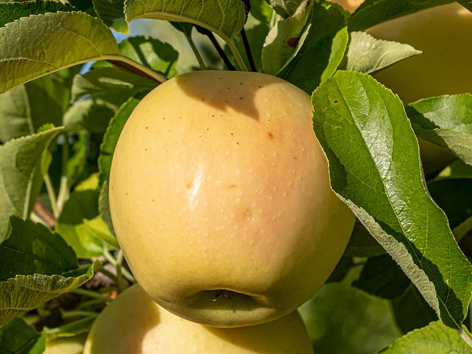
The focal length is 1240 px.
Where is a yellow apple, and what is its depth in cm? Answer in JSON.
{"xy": [226, 199], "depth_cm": 37.1}
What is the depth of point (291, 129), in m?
0.380
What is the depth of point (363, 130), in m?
0.378
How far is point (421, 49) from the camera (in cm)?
44.7
